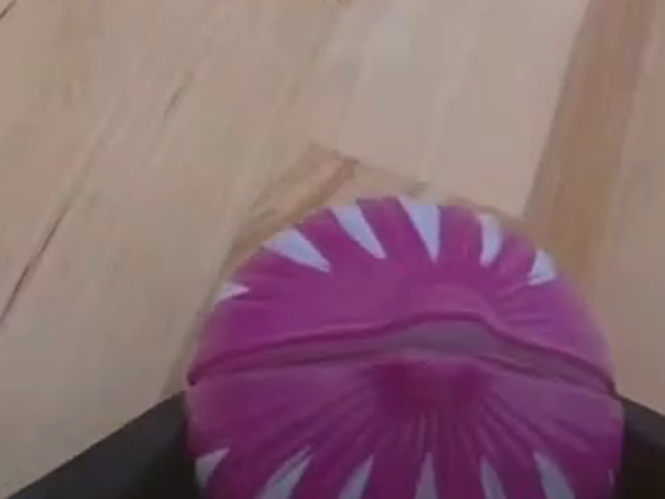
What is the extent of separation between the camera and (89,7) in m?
0.145

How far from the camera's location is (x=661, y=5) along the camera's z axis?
0.158 m

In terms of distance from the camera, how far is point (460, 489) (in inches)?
3.04

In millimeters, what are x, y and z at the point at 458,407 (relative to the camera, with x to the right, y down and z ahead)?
(14, 18, 79)

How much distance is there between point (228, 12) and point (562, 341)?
98 millimetres

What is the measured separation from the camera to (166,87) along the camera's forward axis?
0.138 m

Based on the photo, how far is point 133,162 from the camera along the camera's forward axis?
0.130 meters

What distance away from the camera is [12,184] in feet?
0.414

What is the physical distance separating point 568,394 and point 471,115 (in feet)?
0.236

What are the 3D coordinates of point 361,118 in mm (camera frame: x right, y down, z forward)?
(6, -25, 138)

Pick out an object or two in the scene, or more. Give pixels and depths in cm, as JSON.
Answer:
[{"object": "toy", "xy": [405, 438], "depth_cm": 7.8}]

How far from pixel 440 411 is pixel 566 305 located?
2.4cm

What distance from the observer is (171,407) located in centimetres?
9.7

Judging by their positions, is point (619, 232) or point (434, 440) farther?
point (619, 232)

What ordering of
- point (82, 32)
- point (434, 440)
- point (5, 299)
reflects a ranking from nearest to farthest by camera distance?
point (434, 440) < point (5, 299) < point (82, 32)

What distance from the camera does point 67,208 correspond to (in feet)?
0.410

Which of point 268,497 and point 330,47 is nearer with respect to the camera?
point 268,497

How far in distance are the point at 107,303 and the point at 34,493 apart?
51mm
